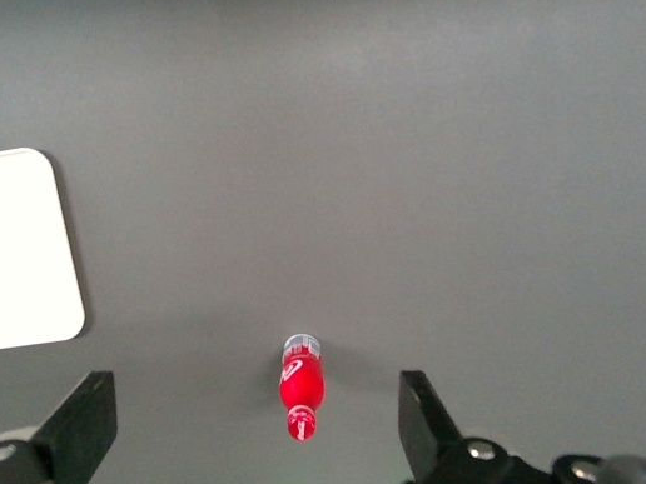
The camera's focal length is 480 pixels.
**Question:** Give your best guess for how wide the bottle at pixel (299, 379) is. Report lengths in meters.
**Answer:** 0.053 m.

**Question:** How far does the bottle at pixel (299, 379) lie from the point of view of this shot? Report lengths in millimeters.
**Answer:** 576 mm.

